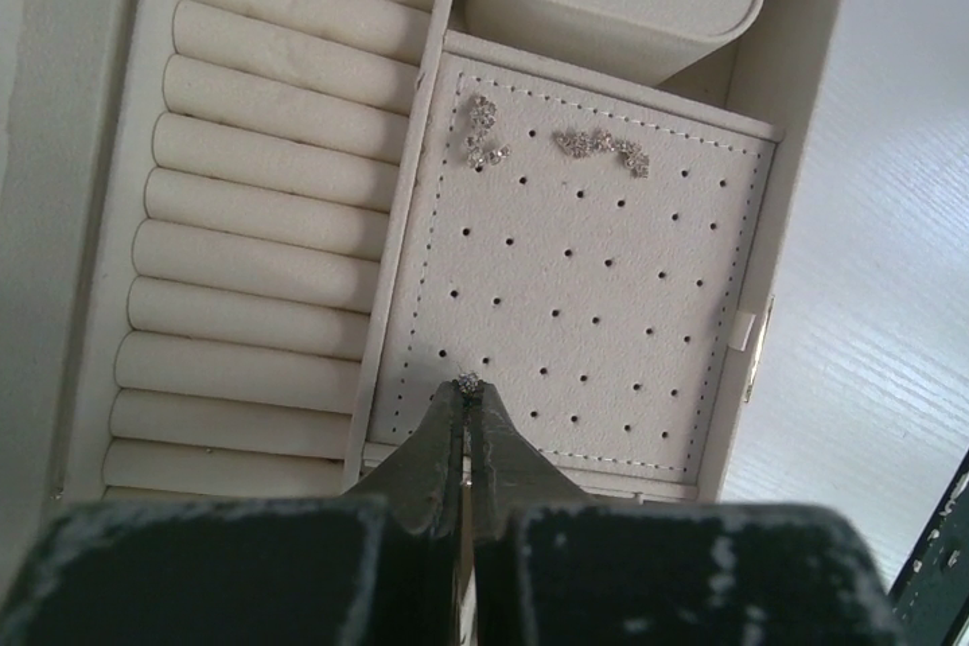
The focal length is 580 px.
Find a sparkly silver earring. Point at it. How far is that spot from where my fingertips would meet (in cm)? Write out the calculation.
Where the fingertips would meet: at (469, 394), depth ≈ 14.9 cm
Sparkly silver earring: at (580, 144), depth ≈ 15.1 cm
Ahead = object depth − fingertip depth = 15.1 − 14.9 = 0.2 cm
Right of the fingertips ≈ 2.9 cm
Down from the fingertips ≈ -6.5 cm
Total distance = √(ahead² + right² + down²) = √(0.2² + 2.9² + (-6.5)²) = 7.1 cm
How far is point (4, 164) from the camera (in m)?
0.122
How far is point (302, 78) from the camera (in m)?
0.144
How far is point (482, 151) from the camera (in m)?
0.146
